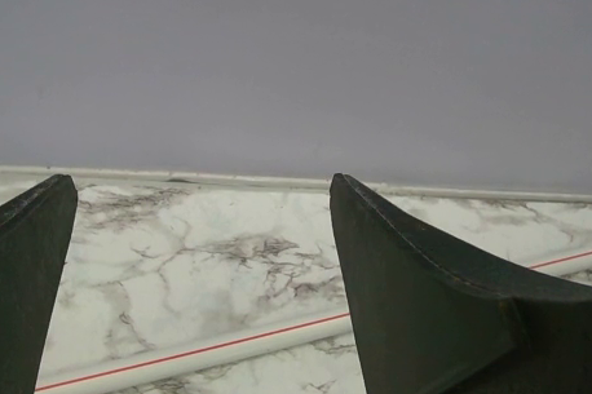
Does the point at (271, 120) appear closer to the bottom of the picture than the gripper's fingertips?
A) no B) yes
A)
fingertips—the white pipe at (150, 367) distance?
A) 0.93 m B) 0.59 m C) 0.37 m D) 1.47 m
C)
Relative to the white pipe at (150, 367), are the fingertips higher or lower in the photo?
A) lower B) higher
B)
